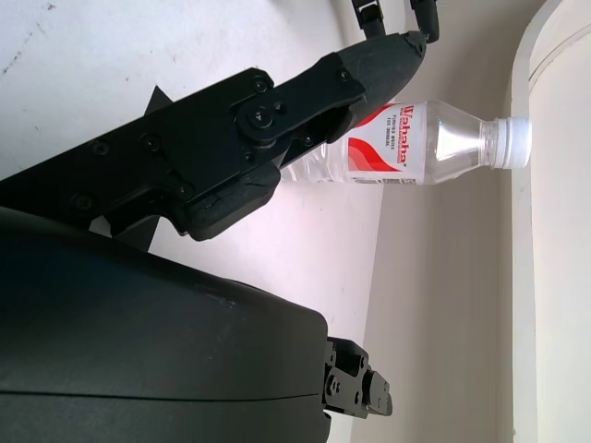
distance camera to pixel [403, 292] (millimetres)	695
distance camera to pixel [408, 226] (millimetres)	719
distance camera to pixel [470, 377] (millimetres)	651
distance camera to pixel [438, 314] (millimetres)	684
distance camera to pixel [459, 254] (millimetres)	705
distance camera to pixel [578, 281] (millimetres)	658
